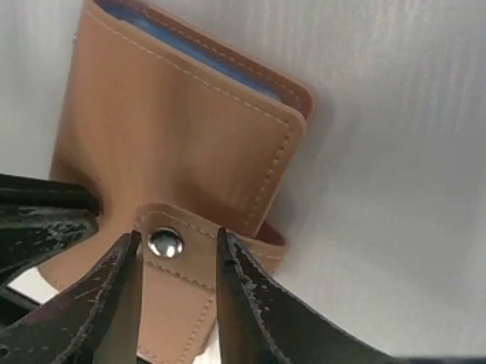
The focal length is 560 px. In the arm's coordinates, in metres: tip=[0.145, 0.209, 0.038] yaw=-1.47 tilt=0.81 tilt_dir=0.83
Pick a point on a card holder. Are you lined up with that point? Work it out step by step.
Card holder: at (182, 135)
Where the gripper would land if lowered vertically: (193, 235)
Offset right in the picture ≈ -0.005 m
Offset up in the picture ≈ 0.027 m
Picture right, in the arm's axes = (cos(yaw), sin(yaw)) = (cos(-1.47), sin(-1.47)) = (0.101, -0.995)
Picture up, in the arm's axes = (-sin(yaw), cos(yaw)) = (0.995, 0.101)
Move = offset right * picture right + offset up * picture up = -0.005 * (0.101, -0.995) + 0.027 * (0.995, 0.101) = (0.026, 0.008) m
New position = tip + move = (0.145, 0.209) + (0.026, 0.008) = (0.171, 0.217) m
Length of the move = sqrt(0.026^2 + 0.008^2) = 0.027 m
Lined up (within 0.02 m)? 0.027 >= 0.02, so no
